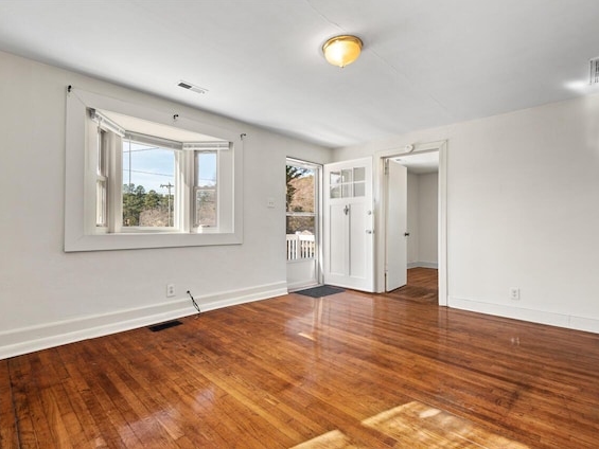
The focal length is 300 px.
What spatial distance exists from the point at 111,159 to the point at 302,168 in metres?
2.93

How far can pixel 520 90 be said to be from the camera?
3031 mm

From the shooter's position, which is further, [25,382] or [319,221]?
[319,221]

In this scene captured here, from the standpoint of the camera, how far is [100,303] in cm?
274

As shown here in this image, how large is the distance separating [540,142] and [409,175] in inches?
173

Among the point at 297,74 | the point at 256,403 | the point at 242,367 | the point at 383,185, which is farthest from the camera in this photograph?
the point at 383,185

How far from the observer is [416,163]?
664 cm

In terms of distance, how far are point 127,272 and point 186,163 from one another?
152cm

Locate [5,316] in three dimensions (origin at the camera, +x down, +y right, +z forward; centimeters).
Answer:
(72, -231, 225)

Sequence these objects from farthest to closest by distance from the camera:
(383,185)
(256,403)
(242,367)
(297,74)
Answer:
(383,185)
(297,74)
(242,367)
(256,403)

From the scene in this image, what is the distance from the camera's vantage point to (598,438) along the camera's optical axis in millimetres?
1524

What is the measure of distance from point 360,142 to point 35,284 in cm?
448

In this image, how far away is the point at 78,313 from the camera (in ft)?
8.56

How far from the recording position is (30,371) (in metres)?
2.03

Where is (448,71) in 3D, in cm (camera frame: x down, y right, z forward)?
(-133, 129, 266)

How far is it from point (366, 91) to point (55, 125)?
287 centimetres

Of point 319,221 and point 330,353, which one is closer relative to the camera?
point 330,353

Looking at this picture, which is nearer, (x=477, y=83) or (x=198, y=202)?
(x=477, y=83)

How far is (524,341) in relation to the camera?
2831 millimetres

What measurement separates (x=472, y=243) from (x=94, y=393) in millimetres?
4078

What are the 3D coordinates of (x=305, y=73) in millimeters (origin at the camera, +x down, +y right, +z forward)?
(-1341, 52, 2661)

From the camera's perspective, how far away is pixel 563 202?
10.8 ft

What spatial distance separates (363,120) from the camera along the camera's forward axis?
386 cm
